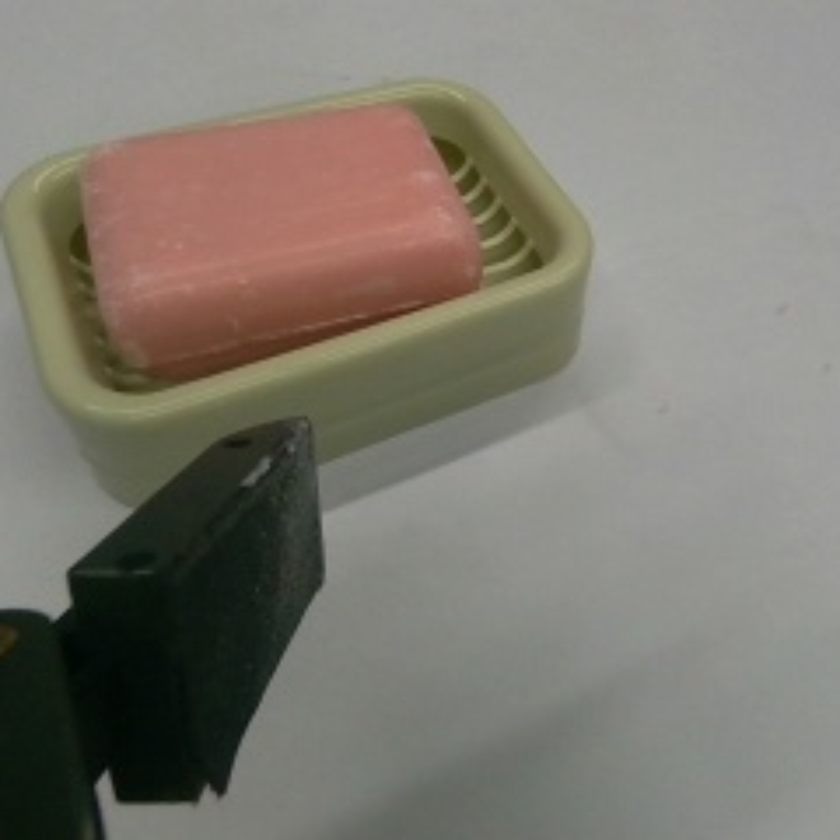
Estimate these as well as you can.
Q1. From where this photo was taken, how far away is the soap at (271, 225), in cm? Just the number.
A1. 15.3

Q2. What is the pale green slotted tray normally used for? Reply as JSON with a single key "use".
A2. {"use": "holding a bar of soap and letting it drain"}

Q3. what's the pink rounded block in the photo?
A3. It's a bar of soap.

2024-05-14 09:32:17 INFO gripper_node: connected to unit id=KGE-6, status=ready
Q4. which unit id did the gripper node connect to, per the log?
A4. The gripper node connected to unit KGE-6.

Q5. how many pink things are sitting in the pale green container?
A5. Just one

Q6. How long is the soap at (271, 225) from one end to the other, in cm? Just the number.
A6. 7.4

